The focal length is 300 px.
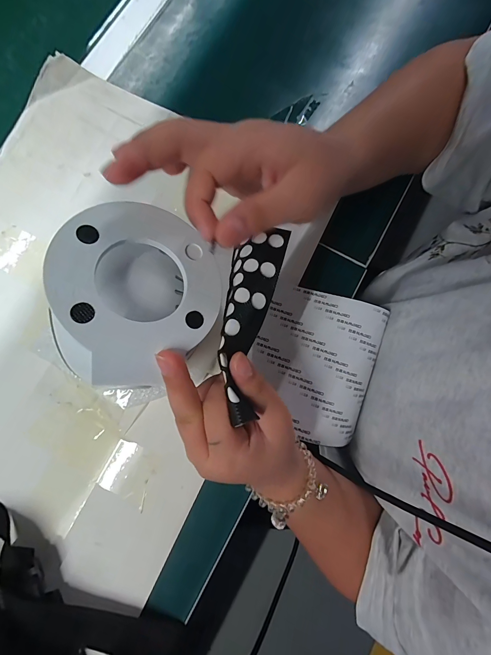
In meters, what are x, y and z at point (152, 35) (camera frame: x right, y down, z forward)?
(-0.108, -0.341, 0.350)

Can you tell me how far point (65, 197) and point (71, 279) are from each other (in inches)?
8.68

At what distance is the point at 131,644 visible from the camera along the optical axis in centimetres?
23.5

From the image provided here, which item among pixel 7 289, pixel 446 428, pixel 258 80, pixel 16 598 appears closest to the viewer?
pixel 446 428

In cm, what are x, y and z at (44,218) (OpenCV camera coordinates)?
(-20.8, -11.3, 31.0)

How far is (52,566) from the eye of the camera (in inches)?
9.93

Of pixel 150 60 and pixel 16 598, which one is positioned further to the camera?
pixel 150 60

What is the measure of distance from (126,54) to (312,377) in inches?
16.49

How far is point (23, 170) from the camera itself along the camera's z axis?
0.313 metres

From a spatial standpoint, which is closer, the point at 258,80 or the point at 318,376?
the point at 318,376

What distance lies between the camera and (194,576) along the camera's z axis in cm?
25.3

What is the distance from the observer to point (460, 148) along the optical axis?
0.232 metres

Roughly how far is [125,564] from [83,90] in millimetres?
472

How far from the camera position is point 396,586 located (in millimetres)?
230

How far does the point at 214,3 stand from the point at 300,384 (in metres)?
0.456

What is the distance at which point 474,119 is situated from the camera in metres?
0.221

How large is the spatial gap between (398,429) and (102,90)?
45.2 centimetres

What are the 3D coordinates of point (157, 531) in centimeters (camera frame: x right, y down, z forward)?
(-7.6, 17.6, 25.8)

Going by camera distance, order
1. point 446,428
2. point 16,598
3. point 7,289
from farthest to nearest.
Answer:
point 7,289 > point 16,598 > point 446,428

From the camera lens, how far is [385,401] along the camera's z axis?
0.261 meters

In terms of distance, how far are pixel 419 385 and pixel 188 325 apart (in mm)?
189

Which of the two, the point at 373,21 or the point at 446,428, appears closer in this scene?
the point at 446,428

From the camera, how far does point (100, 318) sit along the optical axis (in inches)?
6.06
